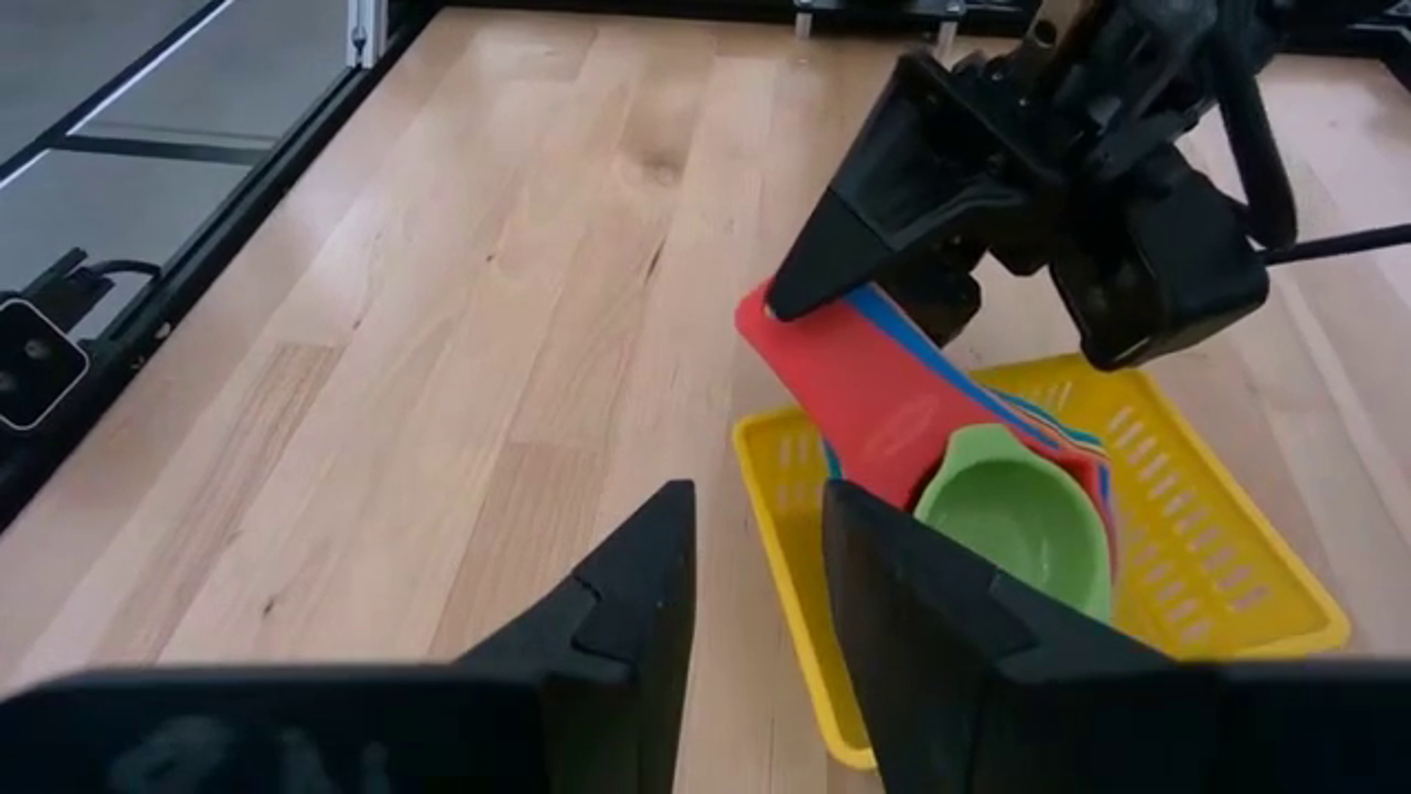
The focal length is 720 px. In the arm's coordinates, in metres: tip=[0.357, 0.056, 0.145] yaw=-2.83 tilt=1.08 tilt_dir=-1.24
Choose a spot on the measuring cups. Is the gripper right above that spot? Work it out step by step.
Measuring cups: at (1004, 512)
Where the gripper would land: (748, 769)
Offset right in the picture ≈ 0.064 m
Offset up in the picture ≈ 0.039 m
Picture right, in the arm's axes = (cos(yaw), sin(yaw)) = (cos(-2.83), sin(-2.83)) = (-0.952, -0.307)
Picture up, in the arm's axes = (-sin(yaw), cos(yaw)) = (0.307, -0.952)
Move = offset right * picture right + offset up * picture up = 0.064 * (-0.952, -0.307) + 0.039 * (0.307, -0.952) = (-0.049, -0.057) m
New position = tip + move = (0.357, 0.056) + (-0.049, -0.057) = (0.308, -0.001) m
Distance to move = sqrt((-0.049)^2 + (-0.057)^2) = 0.075 m
Lined up (within 0.02 m)? 0.075 >= 0.02, so no
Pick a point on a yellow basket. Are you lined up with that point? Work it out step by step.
Yellow basket: at (1204, 561)
Where the gripper would land: (748, 769)
Offset right in the picture ≈ 0.156 m
Offset up in the picture ≈ 0.059 m
Picture right, in the arm's axes = (cos(yaw), sin(yaw)) = (cos(-2.83), sin(-2.83)) = (-0.952, -0.307)
Picture up, in the arm's axes = (-sin(yaw), cos(yaw)) = (0.307, -0.952)
Move = offset right * picture right + offset up * picture up = 0.156 * (-0.952, -0.307) + 0.059 * (0.307, -0.952) = (-0.130, -0.104) m
New position = tip + move = (0.357, 0.056) + (-0.130, -0.104) = (0.227, -0.048) m
Distance to move = sqrt((-0.130)^2 + (-0.104)^2) = 0.166 m
Lined up (within 0.02 m)? 0.166 >= 0.02, so no
